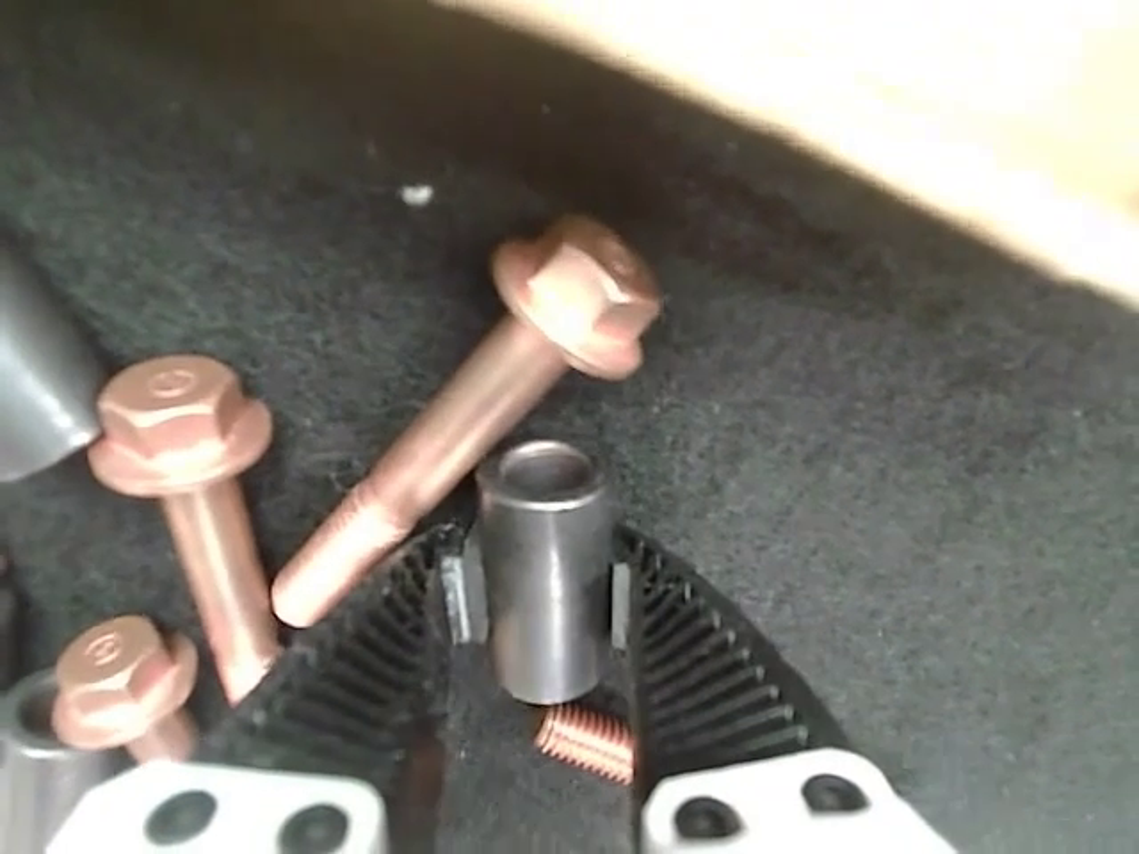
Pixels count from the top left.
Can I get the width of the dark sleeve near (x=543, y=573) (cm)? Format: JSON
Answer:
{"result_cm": 2}
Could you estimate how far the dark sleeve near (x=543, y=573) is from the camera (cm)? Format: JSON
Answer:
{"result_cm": 11}
